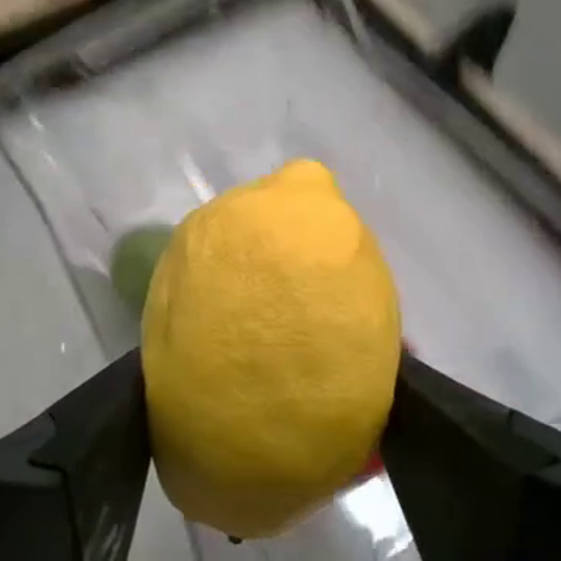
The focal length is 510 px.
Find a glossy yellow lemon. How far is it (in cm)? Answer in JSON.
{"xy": [271, 362], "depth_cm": 8.0}
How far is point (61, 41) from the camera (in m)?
0.398
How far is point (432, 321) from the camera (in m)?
0.260
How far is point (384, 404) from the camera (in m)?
0.084
